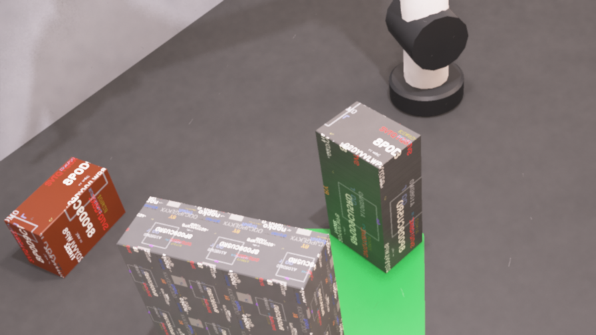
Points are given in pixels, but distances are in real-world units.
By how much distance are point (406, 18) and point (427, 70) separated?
3.20 inches

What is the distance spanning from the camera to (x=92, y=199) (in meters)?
0.864

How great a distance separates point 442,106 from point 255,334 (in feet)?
1.596

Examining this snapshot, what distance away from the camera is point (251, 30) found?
1.210m

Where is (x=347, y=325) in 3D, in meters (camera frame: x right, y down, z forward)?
(0.053, 0.169, 0.757)

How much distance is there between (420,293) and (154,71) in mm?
607

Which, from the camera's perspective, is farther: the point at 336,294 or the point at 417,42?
the point at 417,42

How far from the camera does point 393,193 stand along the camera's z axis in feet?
2.391

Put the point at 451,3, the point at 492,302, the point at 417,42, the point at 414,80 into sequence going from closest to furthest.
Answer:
the point at 492,302
the point at 417,42
the point at 414,80
the point at 451,3

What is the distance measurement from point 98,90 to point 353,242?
543 millimetres

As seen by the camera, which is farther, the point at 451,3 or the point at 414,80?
the point at 451,3

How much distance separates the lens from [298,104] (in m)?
1.044

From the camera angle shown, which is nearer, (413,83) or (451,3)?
(413,83)

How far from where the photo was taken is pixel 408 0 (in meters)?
0.892

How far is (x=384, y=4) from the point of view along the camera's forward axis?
1.213 m

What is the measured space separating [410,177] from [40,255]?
1.465 feet

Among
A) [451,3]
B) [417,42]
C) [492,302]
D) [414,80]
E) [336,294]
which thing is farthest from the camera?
[451,3]

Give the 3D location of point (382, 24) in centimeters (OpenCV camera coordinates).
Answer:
(13.9, -23.7, 117.1)

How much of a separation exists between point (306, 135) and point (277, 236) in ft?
1.408

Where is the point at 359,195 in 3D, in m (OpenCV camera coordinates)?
(0.065, 0.030, 0.745)

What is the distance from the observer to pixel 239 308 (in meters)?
0.590

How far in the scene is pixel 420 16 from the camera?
0.899 m

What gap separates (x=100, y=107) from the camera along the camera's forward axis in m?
1.104
